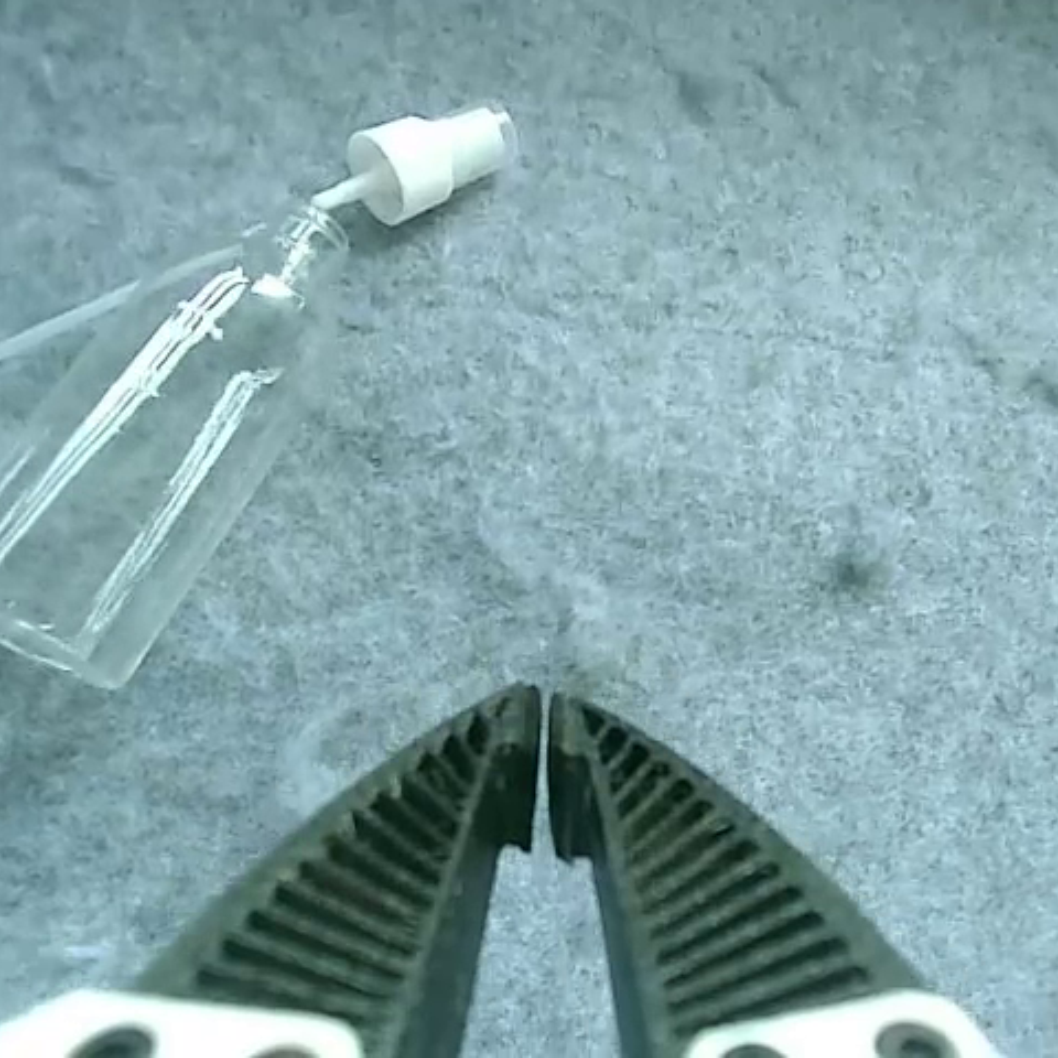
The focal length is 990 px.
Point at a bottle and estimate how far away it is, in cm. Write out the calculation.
Location: (80, 541)
Edges: (5, 642), (379, 127)
Size in the image = sqrt((379 - 5)^2 + (642 - 127)^2) = 636 px
Real size ≈ 14.4 cm
Distance from the camera = focal length * real size / size in the image = 990 * 14.4 / 636 = 22.4 cm
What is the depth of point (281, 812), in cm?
21.0
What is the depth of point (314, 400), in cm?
23.8
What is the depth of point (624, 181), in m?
0.29
